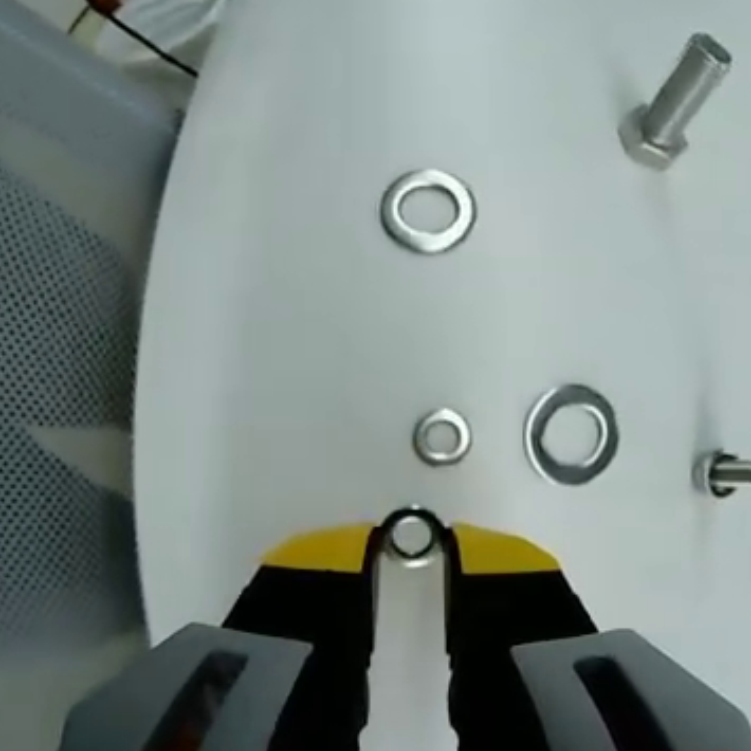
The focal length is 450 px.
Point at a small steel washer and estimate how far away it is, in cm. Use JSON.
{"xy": [441, 180], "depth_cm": 17.0}
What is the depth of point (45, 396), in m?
0.141
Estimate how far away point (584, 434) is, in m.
0.144
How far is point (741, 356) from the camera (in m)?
0.148
